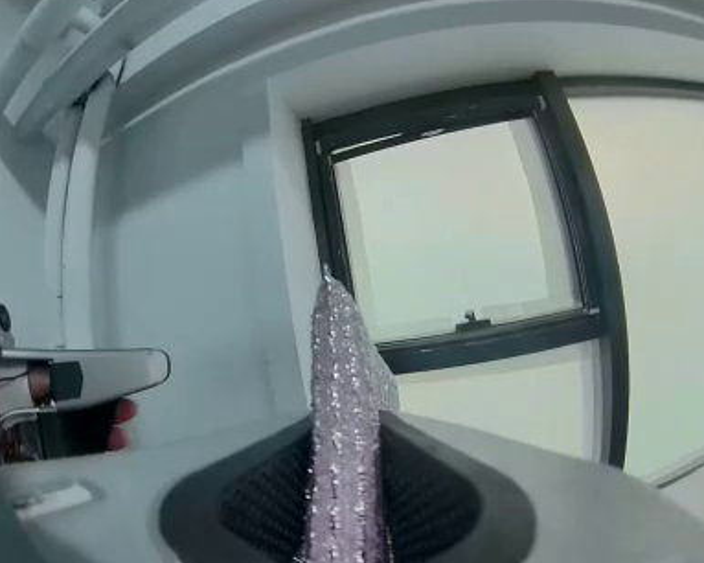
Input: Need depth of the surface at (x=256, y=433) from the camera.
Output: ~81 millimeters
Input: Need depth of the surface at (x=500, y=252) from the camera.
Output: ~870 millimeters
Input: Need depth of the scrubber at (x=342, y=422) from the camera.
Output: ~90 millimeters
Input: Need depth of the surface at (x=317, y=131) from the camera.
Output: ~950 millimeters
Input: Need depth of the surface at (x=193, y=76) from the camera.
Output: ~776 millimeters
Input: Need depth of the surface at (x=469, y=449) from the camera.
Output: ~70 millimeters
